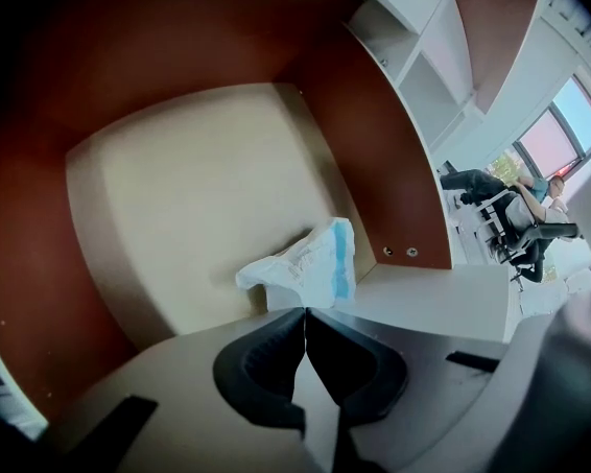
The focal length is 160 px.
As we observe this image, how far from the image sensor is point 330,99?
13.6cm

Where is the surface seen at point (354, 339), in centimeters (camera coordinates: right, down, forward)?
(2.7, 4.9, 6.4)

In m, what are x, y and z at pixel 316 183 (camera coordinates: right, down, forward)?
(0.024, -0.061, 0.173)

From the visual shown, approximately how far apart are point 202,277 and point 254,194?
0.304 ft

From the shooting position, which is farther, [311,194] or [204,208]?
[311,194]

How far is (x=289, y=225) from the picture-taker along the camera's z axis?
16.4 centimetres

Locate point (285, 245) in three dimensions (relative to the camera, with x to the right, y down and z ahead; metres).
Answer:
(-0.010, 0.010, 0.163)

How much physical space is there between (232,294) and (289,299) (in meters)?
0.060

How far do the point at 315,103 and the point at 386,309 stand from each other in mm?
245

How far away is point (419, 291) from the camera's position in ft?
0.438

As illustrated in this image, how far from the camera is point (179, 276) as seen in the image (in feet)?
0.411

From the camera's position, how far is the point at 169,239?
0.401 ft

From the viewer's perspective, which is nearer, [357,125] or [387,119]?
[387,119]

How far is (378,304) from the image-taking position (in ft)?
0.499

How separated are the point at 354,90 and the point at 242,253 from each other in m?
0.193

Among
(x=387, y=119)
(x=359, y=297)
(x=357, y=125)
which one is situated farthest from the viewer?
(x=359, y=297)

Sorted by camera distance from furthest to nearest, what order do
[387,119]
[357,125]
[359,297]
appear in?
[359,297] > [357,125] > [387,119]

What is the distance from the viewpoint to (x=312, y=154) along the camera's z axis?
0.169 meters

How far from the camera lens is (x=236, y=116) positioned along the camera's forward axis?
0.455 feet

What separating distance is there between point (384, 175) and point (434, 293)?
0.131 m

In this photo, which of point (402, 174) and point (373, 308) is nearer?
point (402, 174)

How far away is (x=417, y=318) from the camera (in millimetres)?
113

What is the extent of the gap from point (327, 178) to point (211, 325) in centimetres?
20.3
